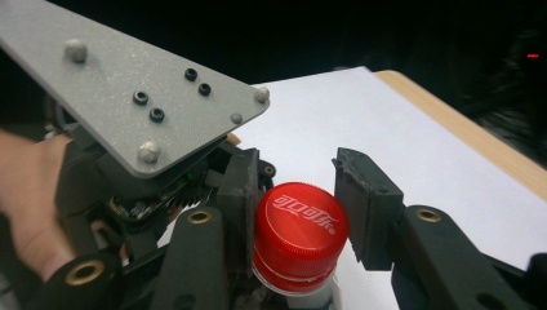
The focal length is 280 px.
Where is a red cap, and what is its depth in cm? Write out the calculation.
Location: (301, 230)
Endpoints: (297, 293), (304, 183)
Size in the image = √((304 - 297)² + (293 - 183)²) = 110 px
Physical size ≈ 3.5 cm
Distance from the camera = focal length × physical size / size in the image = 280 × 3.5 / 110 = 8.9 cm
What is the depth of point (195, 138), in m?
0.111
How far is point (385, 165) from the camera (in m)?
0.388
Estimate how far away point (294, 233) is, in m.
0.084
